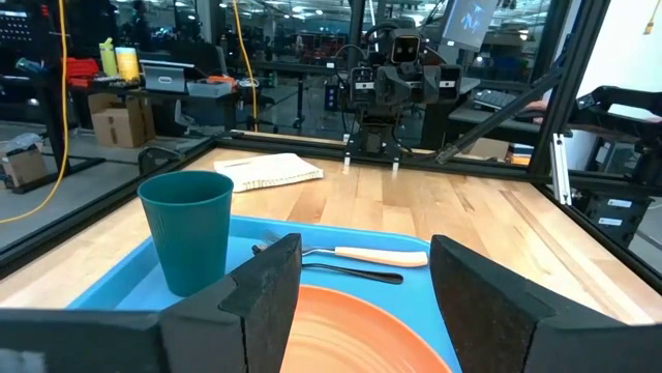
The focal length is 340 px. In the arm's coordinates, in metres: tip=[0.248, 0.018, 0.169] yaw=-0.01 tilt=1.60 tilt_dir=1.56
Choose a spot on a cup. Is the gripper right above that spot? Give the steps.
Cup: pixel (187, 228)
Where the gripper would land: below the picture
Gap right in the picture ≈ -0.132 m
Gap up in the picture ≈ 0.170 m
Picture right, in the arm's axes = (cos(yaw), sin(yaw)) = (cos(-0.01), sin(-0.01)) = (1.000, -0.010)
Picture up, in the arm's axes = (-sin(yaw), cos(yaw)) = (0.010, 1.000)
Move = gap right × picture right + gap up × picture up = -0.132 × (1.000, -0.010) + 0.170 × (0.010, 1.000) = (-0.130, 0.171) m
Target = tip + move = (0.248, 0.018) + (-0.130, 0.171) = (0.118, 0.189) m
Distance to move = √((-0.130)² + 0.171²) = 0.215 m
Lined up (within 0.02 m)? 0.215 ≥ 0.02, so no
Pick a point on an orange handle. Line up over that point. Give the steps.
Orange handle: pixel (391, 258)
Where the gripper would land: below the picture
Gap right in the picture ≈ 0.073 m
Gap up in the picture ≈ 0.263 m
Picture right, in the arm's axes = (cos(yaw), sin(yaw)) = (cos(-0.01), sin(-0.01)) = (1.000, -0.010)
Picture up, in the arm's axes = (-sin(yaw), cos(yaw)) = (0.010, 1.000)
Move = gap right × picture right + gap up × picture up = 0.073 × (1.000, -0.010) + 0.263 × (0.010, 1.000) = (0.076, 0.262) m
Target = tip + move = (0.248, 0.018) + (0.076, 0.262) = (0.324, 0.280) m
Distance to move = √(0.076² + 0.262²) = 0.273 m
Lined up before moving (within 0.02 m)? 0.273 ≥ 0.02, so no
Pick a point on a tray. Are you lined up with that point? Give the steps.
Tray: pixel (129, 289)
Where the gripper would land: below the picture
Gap right in the picture ≈ -0.194 m
Gap up in the picture ≈ 0.177 m
Picture right, in the arm's axes = (cos(yaw), sin(yaw)) = (cos(-0.01), sin(-0.01)) = (1.000, -0.010)
Picture up, in the arm's axes = (-sin(yaw), cos(yaw)) = (0.010, 1.000)
Move = gap right × picture right + gap up × picture up = -0.194 × (1.000, -0.010) + 0.177 × (0.010, 1.000) = (-0.192, 0.179) m
Target = tip + move = (0.248, 0.018) + (-0.192, 0.179) = (0.056, 0.197) m
Distance to move = √((-0.192)² + 0.179²) = 0.262 m
Lined up (within 0.02 m)? 0.262 ≥ 0.02, so no
